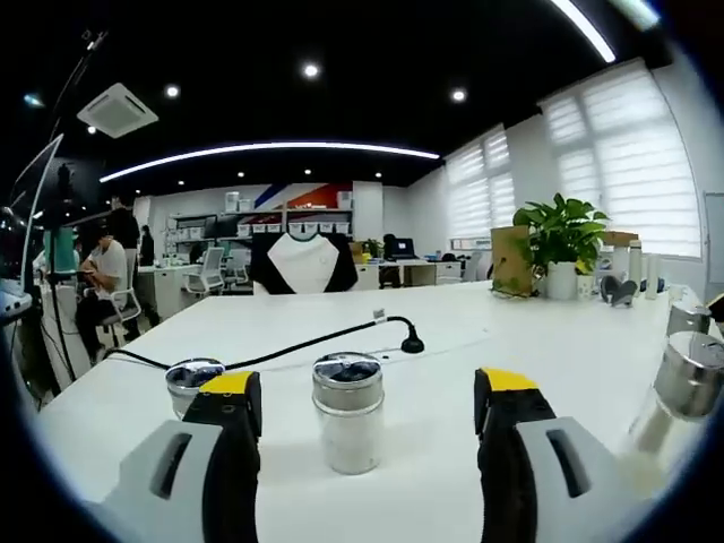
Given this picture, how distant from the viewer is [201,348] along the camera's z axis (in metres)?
0.313

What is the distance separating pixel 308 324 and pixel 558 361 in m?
0.481

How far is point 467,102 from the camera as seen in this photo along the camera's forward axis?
2.380 meters

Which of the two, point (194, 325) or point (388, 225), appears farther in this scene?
point (388, 225)

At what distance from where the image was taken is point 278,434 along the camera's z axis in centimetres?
16.0

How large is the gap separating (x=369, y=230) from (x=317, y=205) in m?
1.253

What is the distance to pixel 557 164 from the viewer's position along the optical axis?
1748 millimetres

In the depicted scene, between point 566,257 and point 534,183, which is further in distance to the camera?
point 534,183

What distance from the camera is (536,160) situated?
6.573 ft

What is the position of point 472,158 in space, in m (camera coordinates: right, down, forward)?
(1.604, -1.720, 3.215)

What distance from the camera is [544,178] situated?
1.949 m

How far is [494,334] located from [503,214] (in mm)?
2918

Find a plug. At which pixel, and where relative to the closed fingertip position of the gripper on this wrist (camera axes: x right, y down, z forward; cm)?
(410,339), offset (6.4, 5.9, 22.7)

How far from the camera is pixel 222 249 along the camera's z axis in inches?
97.96

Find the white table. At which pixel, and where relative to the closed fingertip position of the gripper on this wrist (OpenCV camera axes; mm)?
(453, 328), offset (170, 71, 327)

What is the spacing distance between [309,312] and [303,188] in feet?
15.891

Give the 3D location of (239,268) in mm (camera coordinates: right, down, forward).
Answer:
(-2169, 4, 3526)

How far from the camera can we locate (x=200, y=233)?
410.7 cm

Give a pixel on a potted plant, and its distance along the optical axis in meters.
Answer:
[560,243], 0.577 meters

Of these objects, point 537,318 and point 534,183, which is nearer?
point 537,318

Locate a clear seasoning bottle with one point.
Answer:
[347, 416]
